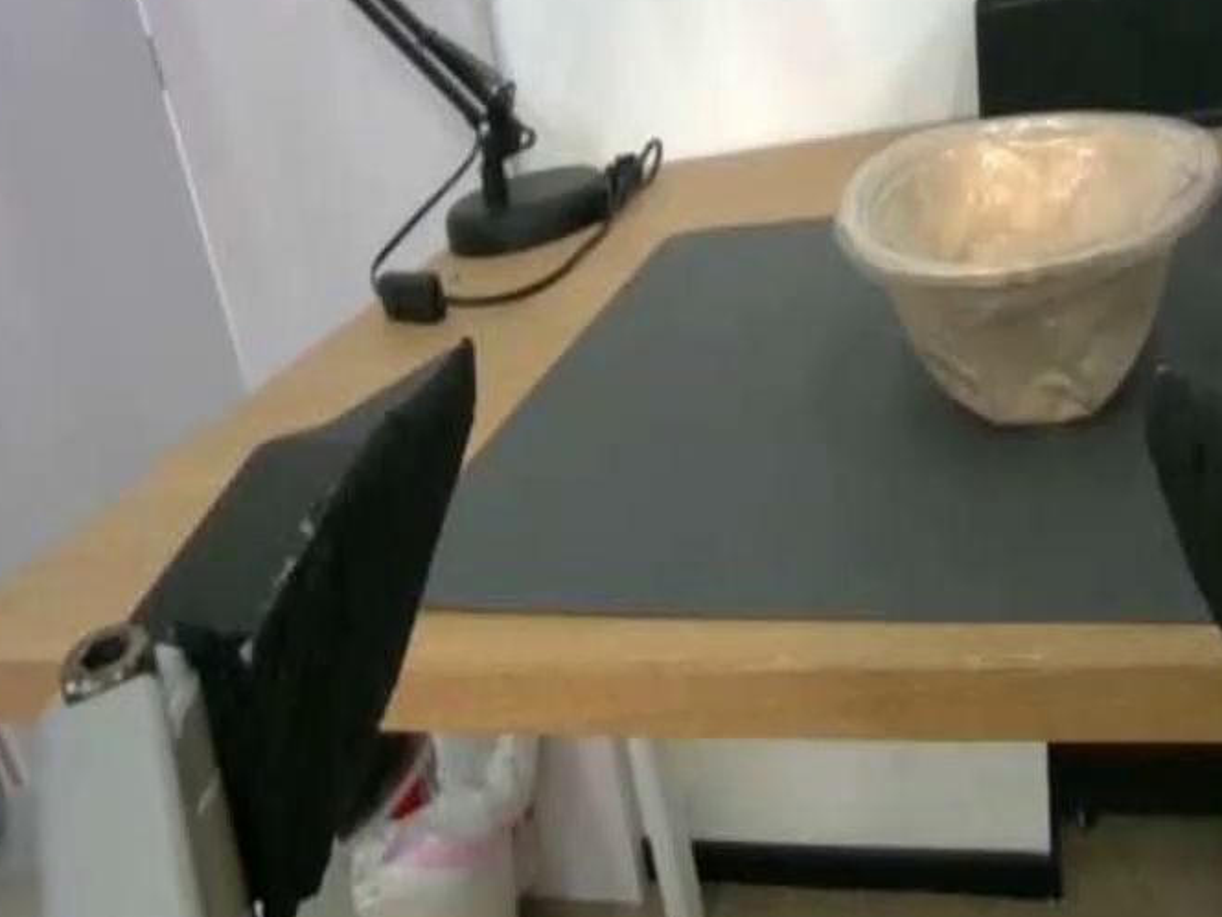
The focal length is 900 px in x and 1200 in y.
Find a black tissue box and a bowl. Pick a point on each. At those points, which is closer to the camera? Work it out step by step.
Black tissue box: pixel (1158, 37), depth ≈ 65.1 cm
Bowl: pixel (1024, 295), depth ≈ 29.4 cm
Compare the depths: 29.4 < 65.1
Closer to the camera: bowl
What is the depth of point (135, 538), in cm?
44.4
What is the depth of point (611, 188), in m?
0.79
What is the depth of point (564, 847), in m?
1.24
